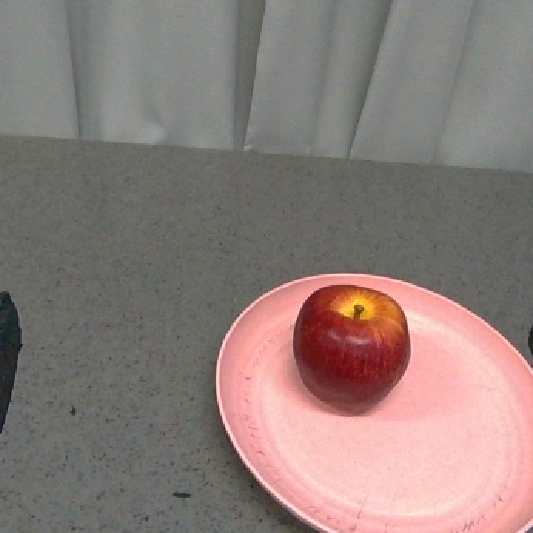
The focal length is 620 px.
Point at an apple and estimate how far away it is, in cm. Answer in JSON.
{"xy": [353, 348], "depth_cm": 38.9}
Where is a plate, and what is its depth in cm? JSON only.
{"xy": [445, 472], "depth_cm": 38.9}
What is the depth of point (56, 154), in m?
0.719
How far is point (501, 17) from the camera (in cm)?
64.4
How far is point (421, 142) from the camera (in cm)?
72.7
